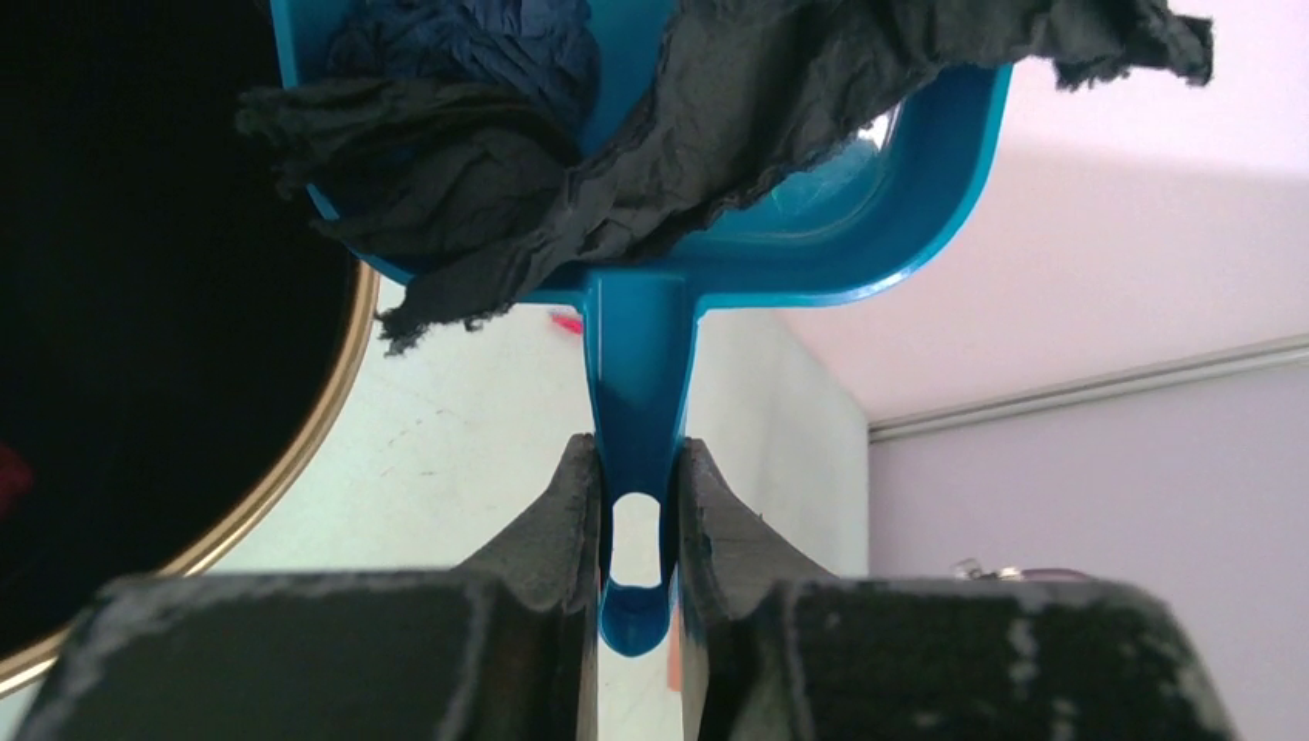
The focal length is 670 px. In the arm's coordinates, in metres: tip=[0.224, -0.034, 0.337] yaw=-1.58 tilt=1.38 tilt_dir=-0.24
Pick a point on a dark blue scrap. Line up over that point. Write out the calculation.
Dark blue scrap: at (520, 45)
Spot straight below the gripper: (178, 564)
Error right in the picture ≈ -0.059 m (as if seen from straight overhead; perspective puts the point's pixel right of the landing spot)
Error up in the picture ≈ 0.060 m
Picture right, in the arm's axes = (cos(yaw), sin(yaw)) = (cos(-1.58), sin(-1.58)) = (-0.009, -1.000)
Picture up, in the arm's axes = (-sin(yaw), cos(yaw)) = (1.000, -0.009)
Move = error right × picture right + error up × picture up = -0.059 × (-0.009, -1.000) + 0.060 × (1.000, -0.009) = (0.061, 0.058) m
New position = tip + move = (0.224, -0.034) + (0.061, 0.058) = (0.285, 0.024) m
Distance to move = √(0.061² + 0.058²) = 0.084 m
Lined up to begin with (within 0.02 m)? 0.084 ≥ 0.02, so no
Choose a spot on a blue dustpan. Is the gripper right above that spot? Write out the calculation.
Blue dustpan: at (860, 216)
Spot straight below the gripper: (178, 564)
Error right in the picture ≈ -0.004 m
Error up in the picture ≈ 0.035 m
Picture right, in the arm's axes = (cos(yaw), sin(yaw)) = (cos(-1.58), sin(-1.58)) = (-0.009, -1.000)
Picture up, in the arm's axes = (-sin(yaw), cos(yaw)) = (1.000, -0.009)
Move = error right × picture right + error up × picture up = -0.004 × (-0.009, -1.000) + 0.035 × (1.000, -0.009) = (0.035, 0.004) m
New position = tip + move = (0.224, -0.034) + (0.035, 0.004) = (0.259, -0.030) m
Distance to move = √(0.035² + 0.004²) = 0.035 m
Lined up (within 0.02 m)? 0.035 ≥ 0.02, so no
